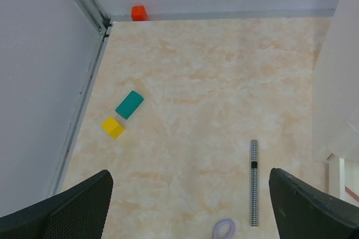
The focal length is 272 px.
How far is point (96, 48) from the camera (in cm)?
60.1
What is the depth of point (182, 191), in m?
0.423
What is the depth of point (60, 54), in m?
0.521
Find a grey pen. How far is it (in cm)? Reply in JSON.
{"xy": [254, 183], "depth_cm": 40.3}
